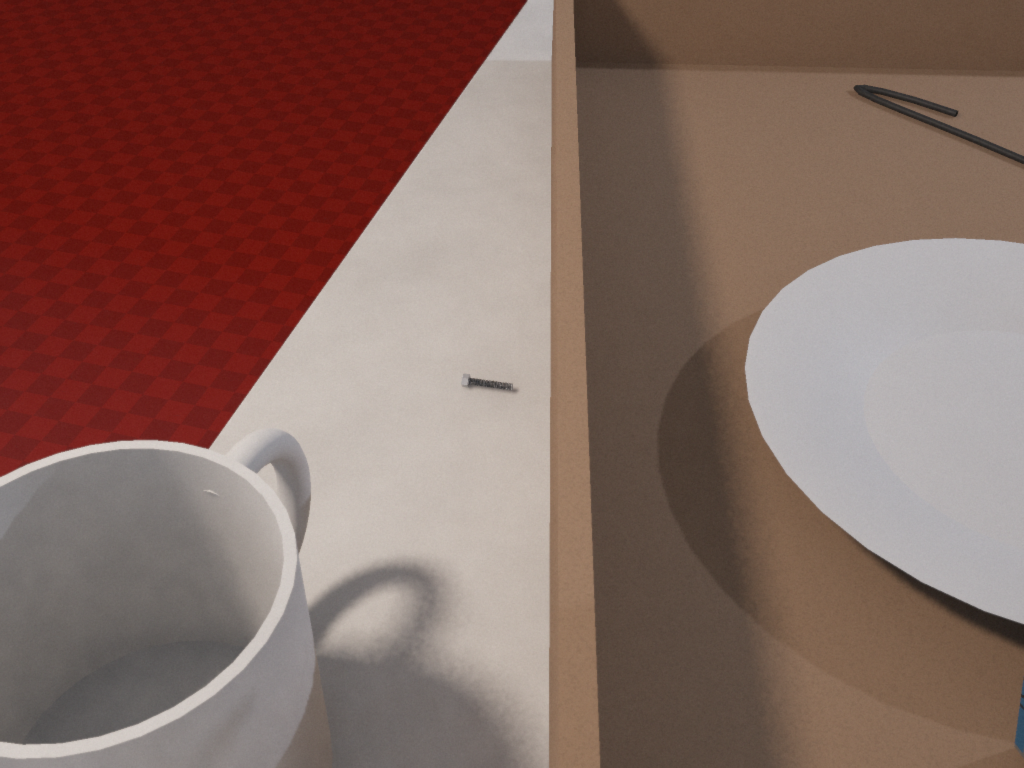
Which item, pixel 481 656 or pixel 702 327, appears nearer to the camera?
pixel 481 656

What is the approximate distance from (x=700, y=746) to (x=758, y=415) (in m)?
0.125

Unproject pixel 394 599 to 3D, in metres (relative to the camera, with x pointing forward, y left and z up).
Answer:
(0.353, 0.038, -0.069)

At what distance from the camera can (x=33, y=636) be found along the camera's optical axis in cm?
30.2

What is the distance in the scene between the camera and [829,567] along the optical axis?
361mm

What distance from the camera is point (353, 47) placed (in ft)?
7.711

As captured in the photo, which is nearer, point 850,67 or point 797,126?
point 797,126

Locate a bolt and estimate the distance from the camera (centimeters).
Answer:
(480, 382), 43.1 centimeters

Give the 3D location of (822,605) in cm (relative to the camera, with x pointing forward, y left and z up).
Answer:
(34.9, -9.9, -7.0)

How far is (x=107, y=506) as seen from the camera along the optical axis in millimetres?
294

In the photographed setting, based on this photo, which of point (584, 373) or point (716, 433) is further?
point (716, 433)

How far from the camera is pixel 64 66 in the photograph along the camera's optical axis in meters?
2.266

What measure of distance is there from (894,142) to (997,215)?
7.9 cm

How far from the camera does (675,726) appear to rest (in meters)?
0.315

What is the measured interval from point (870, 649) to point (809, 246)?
0.226m

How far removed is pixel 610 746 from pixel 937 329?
239 millimetres

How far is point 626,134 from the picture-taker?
588mm

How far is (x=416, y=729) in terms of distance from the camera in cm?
31.7
